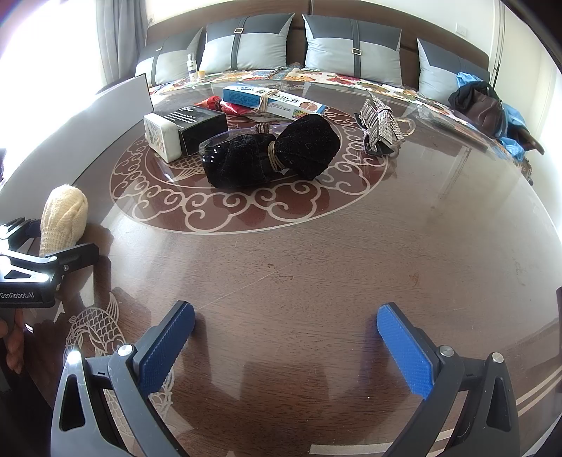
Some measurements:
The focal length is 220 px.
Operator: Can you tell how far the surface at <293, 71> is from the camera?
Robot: 33.6in
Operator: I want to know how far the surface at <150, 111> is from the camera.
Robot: 13.7in
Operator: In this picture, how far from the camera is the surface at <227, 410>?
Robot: 3.2in
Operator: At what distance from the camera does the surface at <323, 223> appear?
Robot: 6.1in
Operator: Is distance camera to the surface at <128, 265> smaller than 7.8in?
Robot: Yep
